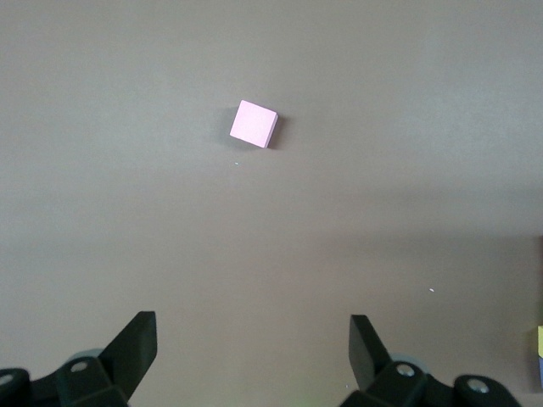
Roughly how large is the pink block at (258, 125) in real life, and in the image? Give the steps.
Physical span ≈ 6.3 cm
Edge pixels: (236, 117), (272, 131)
Apparent span = √((272 − 236)² + (131 − 117)²) = 39 px
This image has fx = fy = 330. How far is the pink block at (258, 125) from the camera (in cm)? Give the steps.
Distance from the camera = focal length × physical span / apparent span = 330 × 6.3 / 39 = 53.3 cm
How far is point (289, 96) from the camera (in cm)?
58.0
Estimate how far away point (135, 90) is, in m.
0.594
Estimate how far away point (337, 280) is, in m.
0.627
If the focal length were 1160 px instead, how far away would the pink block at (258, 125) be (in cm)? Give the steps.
Distance from the camera = focal length × physical span / apparent span = 1160 × 6.3 / 39 = 187.4 cm
